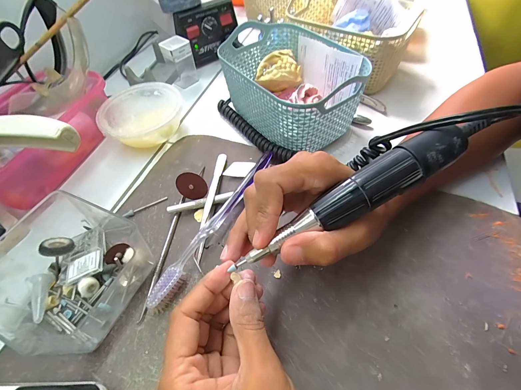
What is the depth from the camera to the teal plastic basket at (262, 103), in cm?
32.9
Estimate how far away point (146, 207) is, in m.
0.28
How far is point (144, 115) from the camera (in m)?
0.32
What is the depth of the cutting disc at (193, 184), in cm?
27.8
